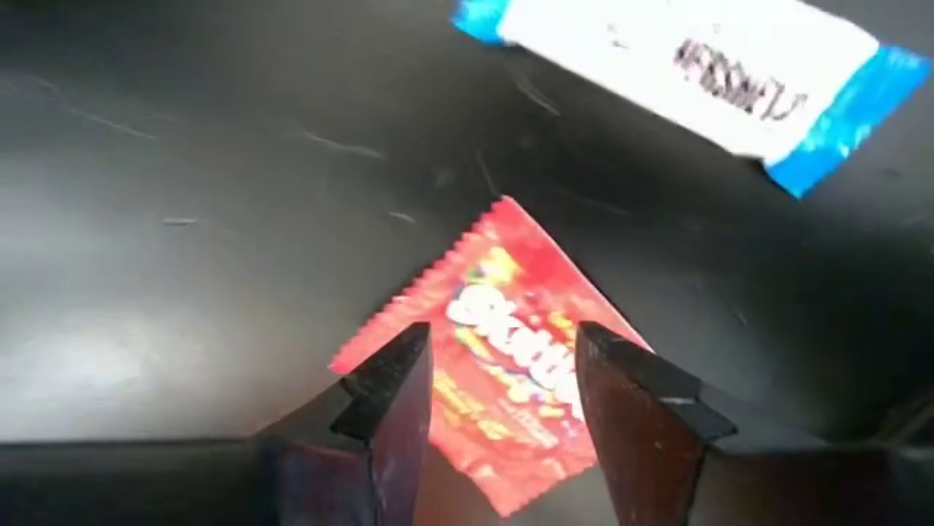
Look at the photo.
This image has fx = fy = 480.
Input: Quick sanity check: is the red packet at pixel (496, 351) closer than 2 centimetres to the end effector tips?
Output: no
